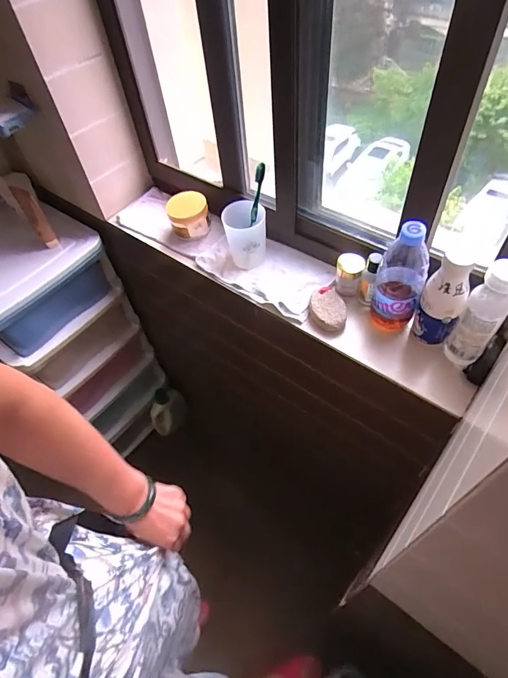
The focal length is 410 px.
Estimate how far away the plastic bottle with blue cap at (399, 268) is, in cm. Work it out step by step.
Opposite edges: (420, 221), (382, 329)
True size ~ 17.6 cm
Size in the image = sqrt((420 - 382)**2 + (329 - 221)**2) = 114 px
Depth = focal length * true size / size in the image = 410 * 17.6 / 114 = 63.3 cm
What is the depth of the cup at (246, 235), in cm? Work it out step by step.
Opposite edges: (243, 199), (244, 270)
True size ~ 13.3 cm
Size in the image = sqrt((244 - 243)**2 + (270 - 199)**2) = 71 px
Depth = focal length * true size / size in the image = 410 * 13.3 / 71 = 76.8 cm
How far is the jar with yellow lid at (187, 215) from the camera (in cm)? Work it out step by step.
Opposite edges: (189, 190), (189, 239)
True size ~ 10.2 cm
Size in the image = 239 - 190 = 49 px
Depth = focal length * true size / size in the image = 410 * 10.2 / 49 = 85.3 cm
